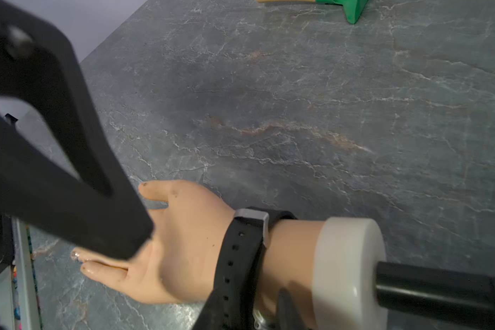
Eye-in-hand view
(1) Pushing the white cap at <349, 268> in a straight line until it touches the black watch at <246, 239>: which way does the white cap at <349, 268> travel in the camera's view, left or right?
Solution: left
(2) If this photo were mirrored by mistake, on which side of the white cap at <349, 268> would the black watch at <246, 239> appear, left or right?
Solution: right
